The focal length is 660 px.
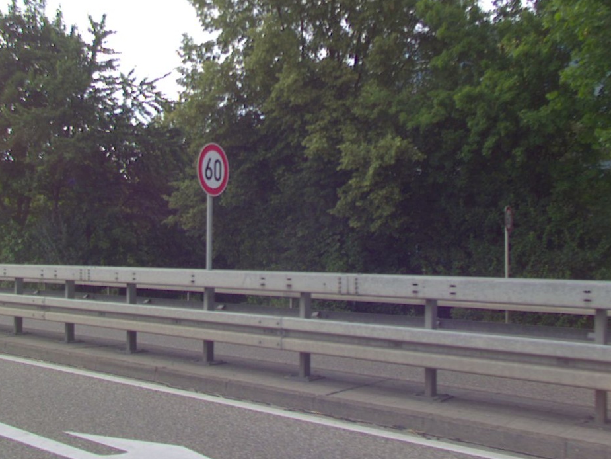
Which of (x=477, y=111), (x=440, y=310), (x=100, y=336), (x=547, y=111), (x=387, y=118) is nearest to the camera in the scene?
(x=440, y=310)

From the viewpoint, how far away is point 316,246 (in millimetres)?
20851

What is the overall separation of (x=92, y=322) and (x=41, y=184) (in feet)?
67.2

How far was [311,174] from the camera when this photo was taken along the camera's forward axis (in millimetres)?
19566

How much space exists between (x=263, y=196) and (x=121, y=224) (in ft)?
23.8

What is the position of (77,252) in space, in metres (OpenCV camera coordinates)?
(-9.53, 0.97, 26.62)

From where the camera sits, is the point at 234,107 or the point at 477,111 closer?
the point at 477,111

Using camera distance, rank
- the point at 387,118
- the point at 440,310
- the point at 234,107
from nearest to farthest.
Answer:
1. the point at 440,310
2. the point at 387,118
3. the point at 234,107

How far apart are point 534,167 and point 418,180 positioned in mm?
2876

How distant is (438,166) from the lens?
17925 mm

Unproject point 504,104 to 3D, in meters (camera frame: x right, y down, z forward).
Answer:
(4.46, -2.75, 15.73)

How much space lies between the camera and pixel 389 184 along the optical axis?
1761cm

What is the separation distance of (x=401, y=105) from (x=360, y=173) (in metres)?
2.01

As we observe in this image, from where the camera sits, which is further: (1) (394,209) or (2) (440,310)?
(1) (394,209)

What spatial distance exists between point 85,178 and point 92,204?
139 cm

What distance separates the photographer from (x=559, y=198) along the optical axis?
17.4m

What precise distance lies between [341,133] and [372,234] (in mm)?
3532

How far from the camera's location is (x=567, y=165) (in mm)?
16826

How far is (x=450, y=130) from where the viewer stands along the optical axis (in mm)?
20348

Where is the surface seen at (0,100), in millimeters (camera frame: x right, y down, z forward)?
(-13599, -5589, 27972)

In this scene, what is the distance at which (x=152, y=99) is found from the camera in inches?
1241

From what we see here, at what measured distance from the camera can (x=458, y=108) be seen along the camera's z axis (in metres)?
16.1

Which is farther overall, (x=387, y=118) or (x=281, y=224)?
(x=281, y=224)
